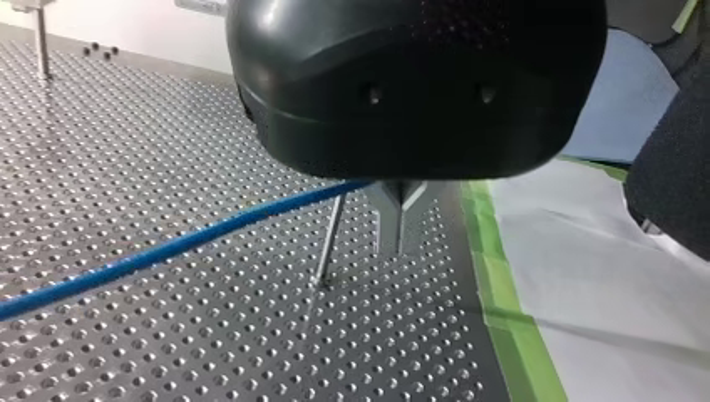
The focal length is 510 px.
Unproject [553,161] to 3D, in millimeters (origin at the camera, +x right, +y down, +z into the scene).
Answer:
(318, -91, 841)

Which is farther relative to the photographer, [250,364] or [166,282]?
[166,282]

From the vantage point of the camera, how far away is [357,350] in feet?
1.29

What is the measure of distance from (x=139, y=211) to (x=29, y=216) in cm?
8.6

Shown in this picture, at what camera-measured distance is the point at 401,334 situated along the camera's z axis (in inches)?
16.61

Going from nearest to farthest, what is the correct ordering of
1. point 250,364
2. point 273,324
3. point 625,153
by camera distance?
point 250,364 < point 273,324 < point 625,153

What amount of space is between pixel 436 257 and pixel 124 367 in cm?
30.4

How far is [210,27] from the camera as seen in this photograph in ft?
3.80

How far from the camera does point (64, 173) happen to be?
49.4 cm

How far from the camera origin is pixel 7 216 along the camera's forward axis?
1.394 ft

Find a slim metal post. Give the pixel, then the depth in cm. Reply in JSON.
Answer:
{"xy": [329, 243], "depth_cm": 42.7}

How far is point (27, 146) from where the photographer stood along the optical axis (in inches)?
20.34

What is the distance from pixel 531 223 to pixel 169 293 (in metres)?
0.44

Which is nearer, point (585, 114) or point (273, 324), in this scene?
point (273, 324)

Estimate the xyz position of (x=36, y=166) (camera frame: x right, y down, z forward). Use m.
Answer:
(-0.312, -0.048, 0.491)

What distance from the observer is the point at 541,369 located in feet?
1.40

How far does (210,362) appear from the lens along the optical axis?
0.35 meters

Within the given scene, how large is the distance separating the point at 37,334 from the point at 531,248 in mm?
485
